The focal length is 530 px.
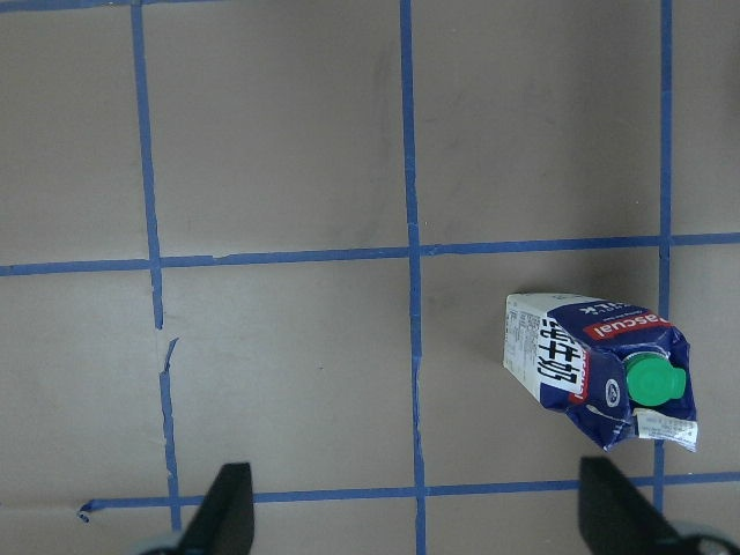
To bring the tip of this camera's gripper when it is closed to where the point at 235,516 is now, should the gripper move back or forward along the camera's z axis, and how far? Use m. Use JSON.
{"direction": "back", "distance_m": 0.032}

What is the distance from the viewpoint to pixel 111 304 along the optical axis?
51.0 cm

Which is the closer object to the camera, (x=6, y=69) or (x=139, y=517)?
(x=6, y=69)

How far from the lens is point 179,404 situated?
20.53 inches

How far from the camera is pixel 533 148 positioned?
496 millimetres

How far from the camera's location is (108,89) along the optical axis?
0.49m

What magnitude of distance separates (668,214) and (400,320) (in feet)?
0.90

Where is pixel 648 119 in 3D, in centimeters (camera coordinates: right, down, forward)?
(25.1, -14.3, 49.4)

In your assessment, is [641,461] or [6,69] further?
[641,461]

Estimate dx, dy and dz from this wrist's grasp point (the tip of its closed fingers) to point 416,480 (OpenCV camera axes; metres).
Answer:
(0.029, 0.146, 0.372)

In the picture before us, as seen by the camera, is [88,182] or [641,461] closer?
[88,182]

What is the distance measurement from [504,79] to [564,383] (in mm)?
278

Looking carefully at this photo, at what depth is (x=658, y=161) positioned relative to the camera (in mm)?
498

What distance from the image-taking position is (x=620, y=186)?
1.643 feet

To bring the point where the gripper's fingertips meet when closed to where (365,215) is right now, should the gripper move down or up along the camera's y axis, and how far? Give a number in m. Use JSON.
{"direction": "up", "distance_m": 0.115}

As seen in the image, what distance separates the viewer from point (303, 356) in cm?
51.7

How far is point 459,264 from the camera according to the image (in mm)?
508

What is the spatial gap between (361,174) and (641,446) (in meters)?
0.39

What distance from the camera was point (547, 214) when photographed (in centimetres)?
50.4

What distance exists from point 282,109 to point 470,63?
0.18 metres

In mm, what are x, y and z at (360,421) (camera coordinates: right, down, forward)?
(-16, 145, 525)

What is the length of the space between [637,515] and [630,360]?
0.785 ft

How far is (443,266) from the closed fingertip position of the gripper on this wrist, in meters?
0.36

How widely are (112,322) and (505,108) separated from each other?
422 mm

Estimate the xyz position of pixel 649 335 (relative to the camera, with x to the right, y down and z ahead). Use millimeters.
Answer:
(170, 39, 333)
